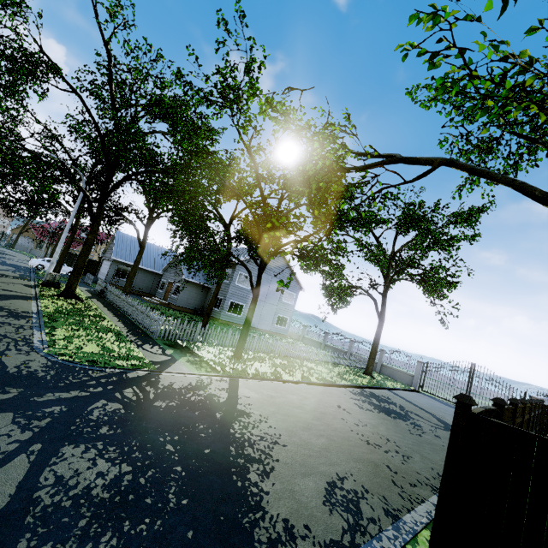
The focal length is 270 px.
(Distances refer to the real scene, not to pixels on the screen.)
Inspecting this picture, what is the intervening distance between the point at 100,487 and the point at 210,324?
20.0 meters

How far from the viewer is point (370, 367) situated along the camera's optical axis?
862 inches

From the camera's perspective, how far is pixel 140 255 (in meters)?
25.3

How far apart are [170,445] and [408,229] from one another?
68.6 ft

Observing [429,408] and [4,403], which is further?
[429,408]

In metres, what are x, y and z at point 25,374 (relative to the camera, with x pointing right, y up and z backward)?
(-5.33, -2.16, -5.88)

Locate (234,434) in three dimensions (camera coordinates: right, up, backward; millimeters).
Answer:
(-872, -3518, -6004)

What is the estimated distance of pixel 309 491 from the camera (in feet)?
15.6

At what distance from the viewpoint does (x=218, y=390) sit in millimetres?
8578

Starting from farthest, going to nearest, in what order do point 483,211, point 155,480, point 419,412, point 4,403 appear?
point 483,211
point 419,412
point 4,403
point 155,480

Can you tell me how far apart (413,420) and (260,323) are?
19.8 metres

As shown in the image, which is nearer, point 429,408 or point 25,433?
point 25,433

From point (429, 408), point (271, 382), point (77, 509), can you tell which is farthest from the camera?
point (429, 408)

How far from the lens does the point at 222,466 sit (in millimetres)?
4750

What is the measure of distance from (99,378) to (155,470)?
12.0ft

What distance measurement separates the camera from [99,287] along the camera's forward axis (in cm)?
2348

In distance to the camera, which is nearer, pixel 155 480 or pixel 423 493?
pixel 155 480

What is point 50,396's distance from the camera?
5309mm

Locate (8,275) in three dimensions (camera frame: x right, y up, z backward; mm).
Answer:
(-18527, -90, -19094)

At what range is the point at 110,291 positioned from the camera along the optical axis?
20.5 m

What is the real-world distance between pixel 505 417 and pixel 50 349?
12.4m

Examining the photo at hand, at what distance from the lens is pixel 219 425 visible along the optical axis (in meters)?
6.24

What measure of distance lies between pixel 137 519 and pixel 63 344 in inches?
270
